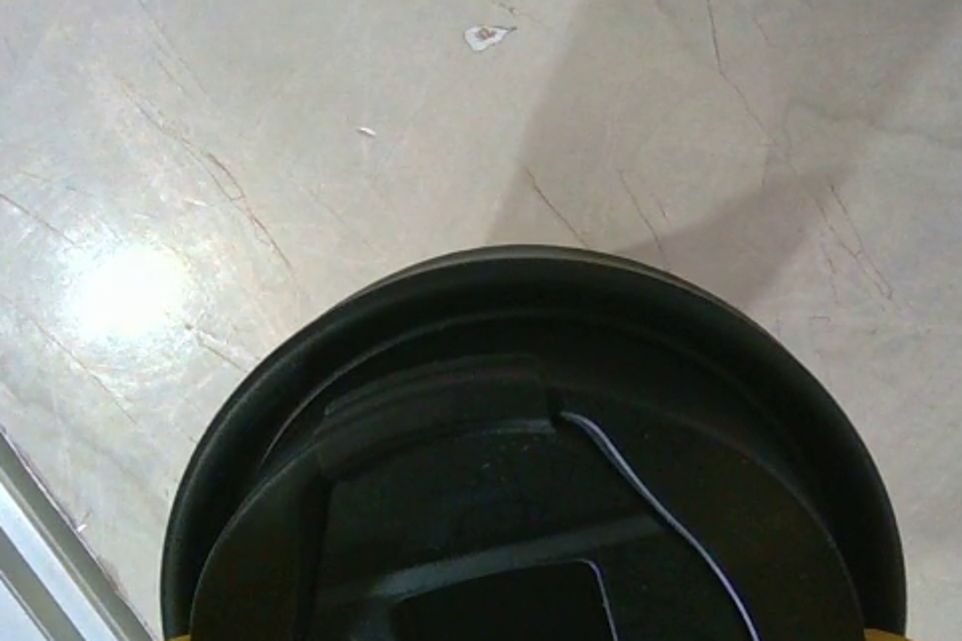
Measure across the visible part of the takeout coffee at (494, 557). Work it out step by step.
Real span ≈ 8.5 cm
Edges: (165, 557), (898, 557)
Span in pixels = 898 - 165 = 733 px
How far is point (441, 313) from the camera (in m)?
0.086
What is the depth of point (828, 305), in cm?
19.0
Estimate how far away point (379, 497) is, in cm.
7.4
